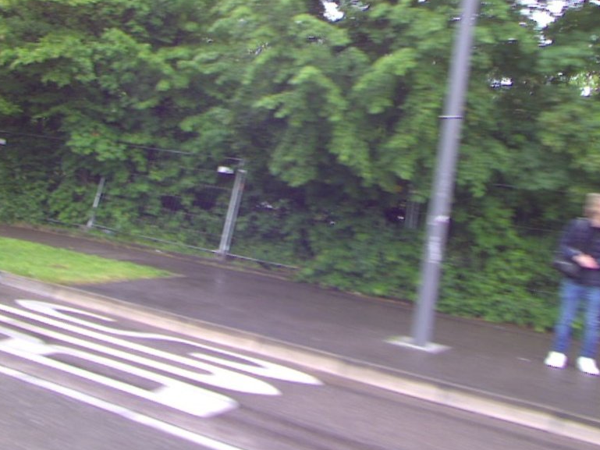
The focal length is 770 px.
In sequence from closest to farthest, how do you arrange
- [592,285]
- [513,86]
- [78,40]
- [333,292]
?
1. [592,285]
2. [333,292]
3. [513,86]
4. [78,40]

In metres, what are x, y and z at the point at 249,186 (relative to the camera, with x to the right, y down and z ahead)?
(-1.10, -0.78, 16.26)

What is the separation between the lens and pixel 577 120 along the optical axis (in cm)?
1156

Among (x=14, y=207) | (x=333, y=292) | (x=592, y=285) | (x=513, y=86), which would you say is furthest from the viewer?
(x=14, y=207)

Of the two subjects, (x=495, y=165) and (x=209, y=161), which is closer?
(x=495, y=165)

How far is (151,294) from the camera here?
991 centimetres

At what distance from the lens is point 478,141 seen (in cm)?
1255

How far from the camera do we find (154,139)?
619 inches

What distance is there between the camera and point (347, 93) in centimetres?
1205

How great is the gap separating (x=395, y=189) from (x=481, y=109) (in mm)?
1768

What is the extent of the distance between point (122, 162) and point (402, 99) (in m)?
6.24

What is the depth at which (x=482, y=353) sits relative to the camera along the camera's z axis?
912cm

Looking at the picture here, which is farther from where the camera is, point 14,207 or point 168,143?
point 14,207

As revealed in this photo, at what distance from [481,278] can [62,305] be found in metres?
6.44

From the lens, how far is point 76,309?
912 centimetres

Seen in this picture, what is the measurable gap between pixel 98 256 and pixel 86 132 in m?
3.41

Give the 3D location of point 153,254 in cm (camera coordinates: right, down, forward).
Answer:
(-286, 55, 1477)

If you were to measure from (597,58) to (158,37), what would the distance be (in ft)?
30.1

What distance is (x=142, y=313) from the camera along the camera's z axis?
29.3 ft

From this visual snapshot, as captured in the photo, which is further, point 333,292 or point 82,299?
point 333,292

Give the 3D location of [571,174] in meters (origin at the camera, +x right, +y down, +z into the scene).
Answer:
(4.07, -0.74, 12.02)

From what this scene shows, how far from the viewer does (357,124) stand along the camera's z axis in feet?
37.8

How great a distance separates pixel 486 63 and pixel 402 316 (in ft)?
12.1
